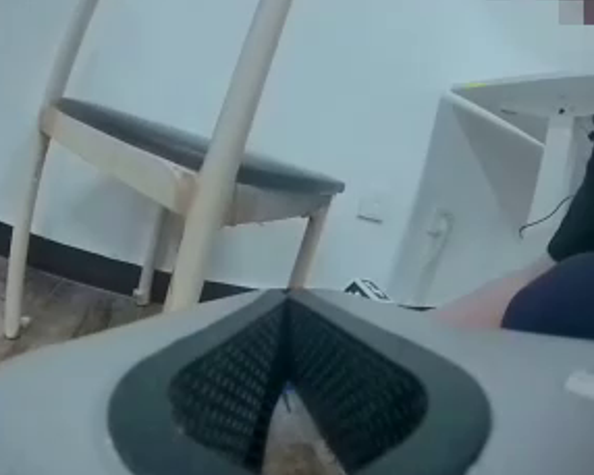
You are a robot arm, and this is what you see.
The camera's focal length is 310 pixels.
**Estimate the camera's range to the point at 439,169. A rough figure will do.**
35 in.

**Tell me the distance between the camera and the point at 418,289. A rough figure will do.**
40 in.

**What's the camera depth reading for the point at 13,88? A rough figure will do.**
19 in.

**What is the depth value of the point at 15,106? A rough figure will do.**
20 in.

